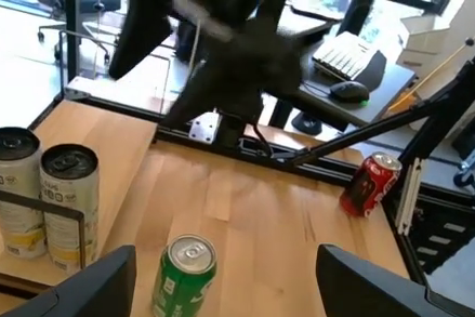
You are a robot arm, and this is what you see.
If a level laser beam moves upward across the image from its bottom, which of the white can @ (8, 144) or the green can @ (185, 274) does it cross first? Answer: the green can
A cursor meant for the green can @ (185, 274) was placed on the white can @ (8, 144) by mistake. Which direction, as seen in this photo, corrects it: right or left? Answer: right
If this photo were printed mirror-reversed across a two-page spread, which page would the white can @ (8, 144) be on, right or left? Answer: right
